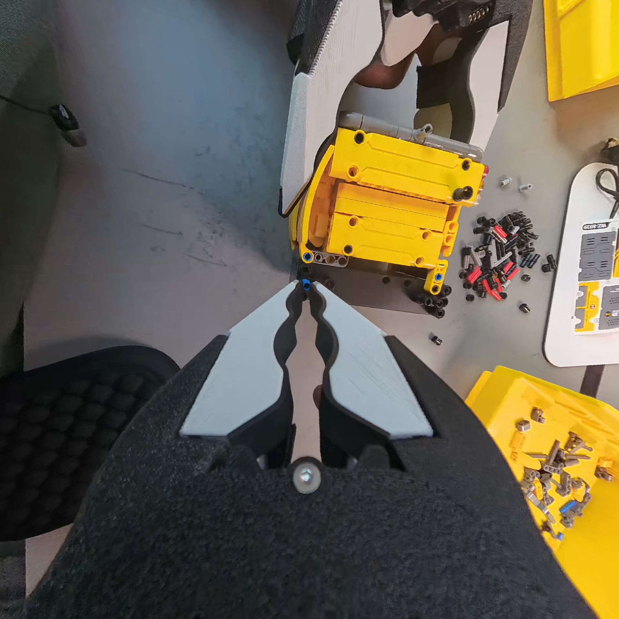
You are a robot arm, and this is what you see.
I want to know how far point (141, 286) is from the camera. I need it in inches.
8.3 in.
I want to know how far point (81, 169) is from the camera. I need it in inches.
7.5 in.
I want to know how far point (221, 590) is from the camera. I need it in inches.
1.5 in.
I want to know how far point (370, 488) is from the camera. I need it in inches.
2.0 in.
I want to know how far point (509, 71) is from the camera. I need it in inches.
5.7 in.
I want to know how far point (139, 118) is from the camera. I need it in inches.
7.6 in.
